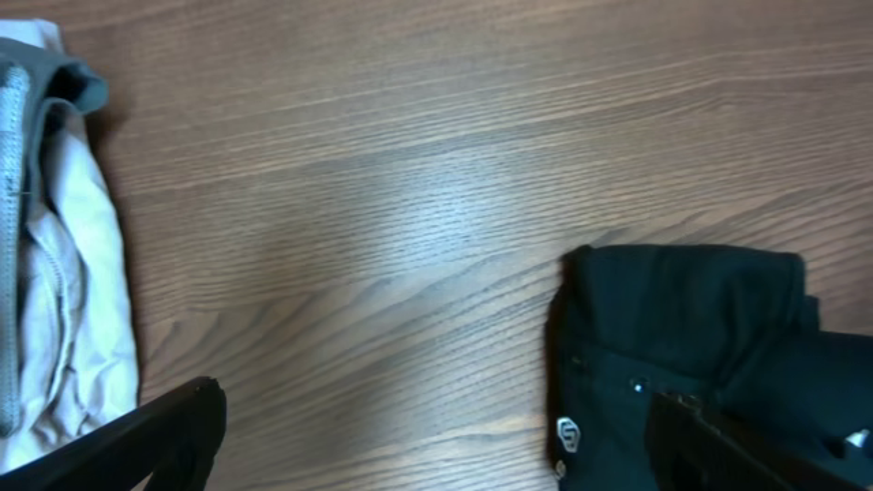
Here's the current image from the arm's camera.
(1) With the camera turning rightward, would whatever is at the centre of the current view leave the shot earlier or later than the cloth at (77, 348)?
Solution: Later
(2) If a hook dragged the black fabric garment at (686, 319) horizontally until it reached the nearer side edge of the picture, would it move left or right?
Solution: Right
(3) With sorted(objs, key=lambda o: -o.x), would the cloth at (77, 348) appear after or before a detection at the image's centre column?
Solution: After
